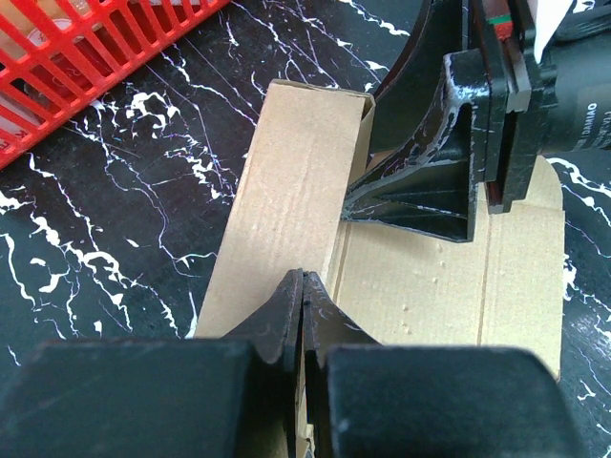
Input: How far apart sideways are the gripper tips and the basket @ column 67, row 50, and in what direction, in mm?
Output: Looks like 155 millimetres left.
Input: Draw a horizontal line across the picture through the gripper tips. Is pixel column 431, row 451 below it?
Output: Yes.
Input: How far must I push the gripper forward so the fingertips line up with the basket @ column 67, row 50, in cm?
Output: It's 16.2 centimetres.
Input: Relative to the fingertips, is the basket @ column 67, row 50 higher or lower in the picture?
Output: The basket @ column 67, row 50 is higher in the picture.
